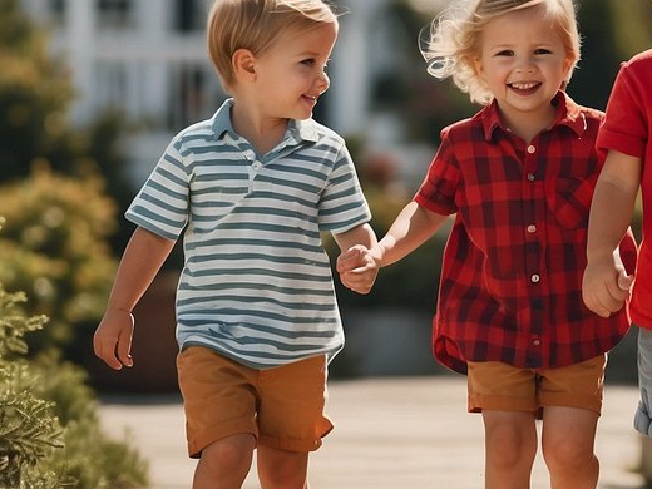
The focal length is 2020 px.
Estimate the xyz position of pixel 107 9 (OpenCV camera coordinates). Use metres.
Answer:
(-1.62, -1.75, 15.11)

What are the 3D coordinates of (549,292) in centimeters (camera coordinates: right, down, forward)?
(53, 11, 473)

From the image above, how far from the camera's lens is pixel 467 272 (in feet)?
15.9

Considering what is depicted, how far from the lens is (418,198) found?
4886 millimetres

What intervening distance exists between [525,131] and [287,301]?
0.71 metres

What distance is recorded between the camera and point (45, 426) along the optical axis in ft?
16.0

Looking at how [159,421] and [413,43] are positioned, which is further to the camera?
[413,43]

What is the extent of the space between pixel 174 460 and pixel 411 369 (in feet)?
14.0

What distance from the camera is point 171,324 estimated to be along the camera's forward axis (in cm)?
1085

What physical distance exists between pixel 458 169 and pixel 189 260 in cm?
68

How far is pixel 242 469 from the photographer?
4698mm

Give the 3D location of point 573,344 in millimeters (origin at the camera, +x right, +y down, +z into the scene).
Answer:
(580, 234, 4707)

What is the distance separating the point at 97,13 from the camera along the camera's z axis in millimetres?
15057

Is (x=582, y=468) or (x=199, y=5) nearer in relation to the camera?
(x=582, y=468)

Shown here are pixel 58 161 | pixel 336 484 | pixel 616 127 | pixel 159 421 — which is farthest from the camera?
pixel 58 161

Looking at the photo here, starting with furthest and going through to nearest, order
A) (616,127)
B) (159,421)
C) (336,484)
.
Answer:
1. (159,421)
2. (336,484)
3. (616,127)

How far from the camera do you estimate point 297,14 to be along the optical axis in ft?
15.8

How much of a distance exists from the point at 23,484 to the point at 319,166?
1048 mm

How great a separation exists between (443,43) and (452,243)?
19.3 inches

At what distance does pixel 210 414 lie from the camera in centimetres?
466

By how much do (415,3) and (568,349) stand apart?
33.7 feet

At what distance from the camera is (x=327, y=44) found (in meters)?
4.89

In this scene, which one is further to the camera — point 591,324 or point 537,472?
point 537,472
